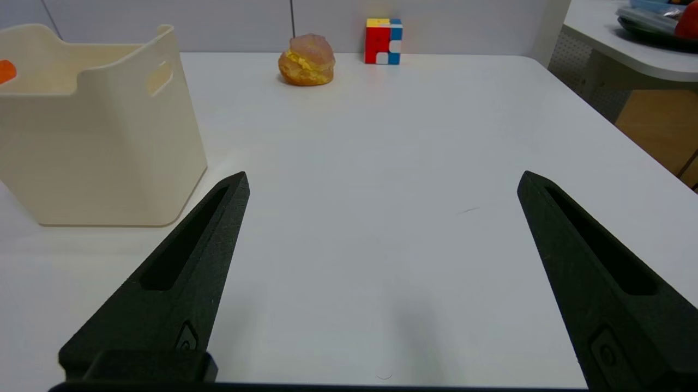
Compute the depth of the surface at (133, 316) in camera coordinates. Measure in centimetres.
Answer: 6.6
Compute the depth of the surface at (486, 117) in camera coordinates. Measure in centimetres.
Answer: 42.0
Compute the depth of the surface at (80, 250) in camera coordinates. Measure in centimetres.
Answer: 25.0
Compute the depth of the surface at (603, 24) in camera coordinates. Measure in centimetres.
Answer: 80.9
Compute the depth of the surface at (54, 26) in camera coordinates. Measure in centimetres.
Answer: 59.4
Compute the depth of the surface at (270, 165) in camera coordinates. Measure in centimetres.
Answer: 33.9
